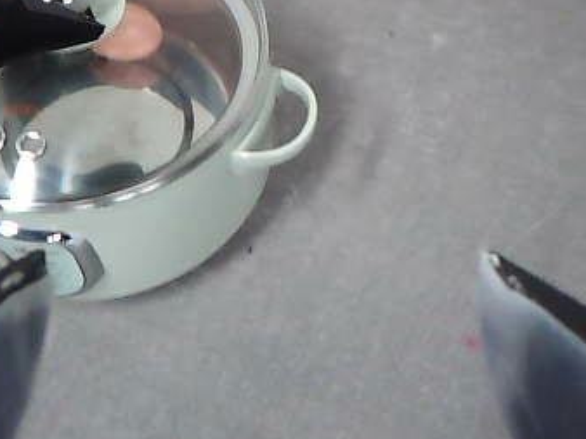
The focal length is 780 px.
How far apart are the jaw tips and the pot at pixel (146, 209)? Roughly is fine. Say it as you would aloud.
Three hundred one millimetres

How far should you strafe to line up with the lid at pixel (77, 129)? Roughly is fine. Say it as you would aloud.
One hundred thirty-five millimetres to the left

Looking down the gripper's axis, how far ahead of the tips is the lid? Roughly is fine. Say it as you would aloud.
Four hundred five millimetres

